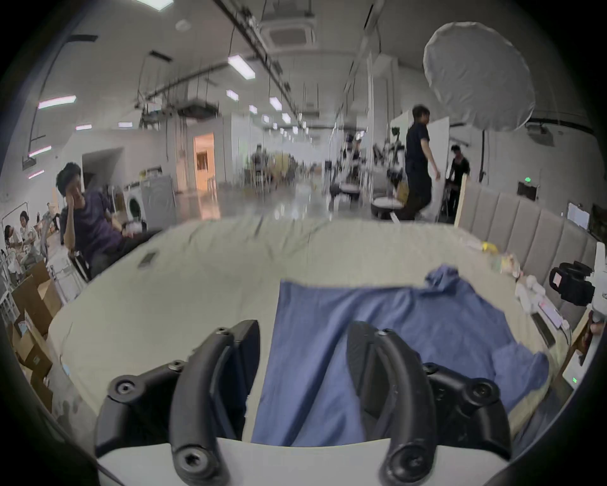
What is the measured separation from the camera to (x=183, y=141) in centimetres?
555.3

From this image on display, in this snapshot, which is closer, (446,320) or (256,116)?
(446,320)

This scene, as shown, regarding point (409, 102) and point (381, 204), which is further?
point (409, 102)

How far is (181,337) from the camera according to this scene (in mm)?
299

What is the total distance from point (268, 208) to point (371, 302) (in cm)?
347.7

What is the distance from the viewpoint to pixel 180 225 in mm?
985

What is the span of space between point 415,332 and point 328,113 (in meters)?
7.881

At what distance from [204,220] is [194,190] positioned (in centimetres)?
688.6

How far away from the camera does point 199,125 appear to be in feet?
18.160

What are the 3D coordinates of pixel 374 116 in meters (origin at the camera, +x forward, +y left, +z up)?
(4.629, -2.305, 4.131)

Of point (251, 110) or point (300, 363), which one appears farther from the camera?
point (251, 110)

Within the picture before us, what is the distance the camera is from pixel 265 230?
34.83 inches

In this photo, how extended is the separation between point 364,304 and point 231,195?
18.095 feet

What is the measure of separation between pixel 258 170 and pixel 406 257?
601.7 cm

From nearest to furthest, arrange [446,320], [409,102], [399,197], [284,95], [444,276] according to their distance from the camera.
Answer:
[446,320]
[444,276]
[399,197]
[409,102]
[284,95]

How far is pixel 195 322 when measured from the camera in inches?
13.64

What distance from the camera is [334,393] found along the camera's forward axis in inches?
8.84

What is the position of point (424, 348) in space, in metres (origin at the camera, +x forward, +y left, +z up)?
(0.280, -0.253, -0.220)

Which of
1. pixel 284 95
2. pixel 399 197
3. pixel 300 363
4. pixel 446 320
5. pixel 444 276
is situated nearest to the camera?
pixel 300 363

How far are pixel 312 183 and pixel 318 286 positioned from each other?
6418 mm

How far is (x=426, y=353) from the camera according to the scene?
268 mm

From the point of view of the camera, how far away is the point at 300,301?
1.423 feet

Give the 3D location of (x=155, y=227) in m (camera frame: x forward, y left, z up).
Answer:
(1.878, 1.988, 0.217)
